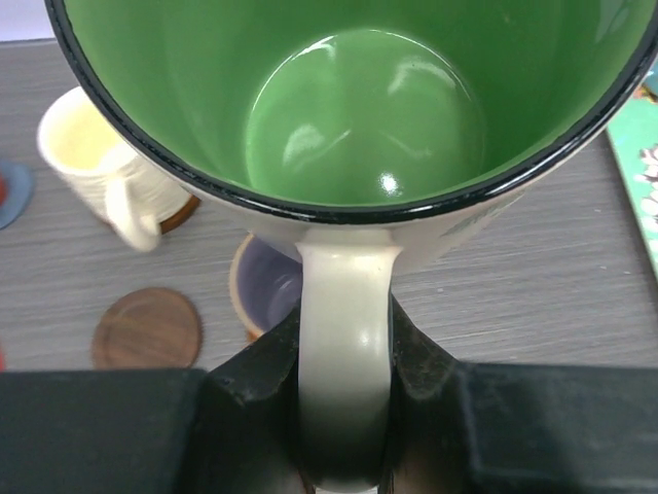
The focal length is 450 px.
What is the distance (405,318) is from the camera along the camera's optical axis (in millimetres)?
118

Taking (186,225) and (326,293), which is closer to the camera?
(326,293)

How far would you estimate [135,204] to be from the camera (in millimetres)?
356

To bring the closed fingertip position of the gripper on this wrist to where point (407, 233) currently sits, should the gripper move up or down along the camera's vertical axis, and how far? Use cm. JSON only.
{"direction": "up", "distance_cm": 2.1}

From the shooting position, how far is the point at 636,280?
1.249 feet

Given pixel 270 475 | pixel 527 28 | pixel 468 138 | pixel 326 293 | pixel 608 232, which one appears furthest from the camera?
pixel 608 232

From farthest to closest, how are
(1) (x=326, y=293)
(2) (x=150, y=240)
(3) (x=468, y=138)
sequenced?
(2) (x=150, y=240) → (3) (x=468, y=138) → (1) (x=326, y=293)

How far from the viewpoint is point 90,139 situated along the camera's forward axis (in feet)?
1.21

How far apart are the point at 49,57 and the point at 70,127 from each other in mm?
217

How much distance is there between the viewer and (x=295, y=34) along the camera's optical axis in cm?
16.2

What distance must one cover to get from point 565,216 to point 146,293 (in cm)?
38.8

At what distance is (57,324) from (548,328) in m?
0.42

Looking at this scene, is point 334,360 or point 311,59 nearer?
point 334,360

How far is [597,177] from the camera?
16.58 inches

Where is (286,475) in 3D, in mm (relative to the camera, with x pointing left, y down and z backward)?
(7, 38, -73)

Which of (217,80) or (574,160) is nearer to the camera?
(217,80)

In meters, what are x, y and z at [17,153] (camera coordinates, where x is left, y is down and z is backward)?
(0.311, -0.093, -0.459)

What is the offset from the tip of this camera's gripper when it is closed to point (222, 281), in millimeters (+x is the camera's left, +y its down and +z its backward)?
(99, 12, -248)

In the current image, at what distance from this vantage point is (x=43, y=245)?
0.42m

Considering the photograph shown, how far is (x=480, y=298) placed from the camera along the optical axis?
0.38 metres

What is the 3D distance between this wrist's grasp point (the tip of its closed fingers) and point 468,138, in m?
0.07

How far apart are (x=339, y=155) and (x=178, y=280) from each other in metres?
0.28

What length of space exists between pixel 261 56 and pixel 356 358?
0.398 feet

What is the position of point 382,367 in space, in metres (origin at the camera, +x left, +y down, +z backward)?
(-0.010, 0.022, -0.082)

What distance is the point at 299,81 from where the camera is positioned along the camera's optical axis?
0.17 m

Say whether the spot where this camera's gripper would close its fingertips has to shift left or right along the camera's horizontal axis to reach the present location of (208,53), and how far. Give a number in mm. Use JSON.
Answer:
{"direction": "left", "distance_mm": 43}

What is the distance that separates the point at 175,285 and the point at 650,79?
51.1 centimetres
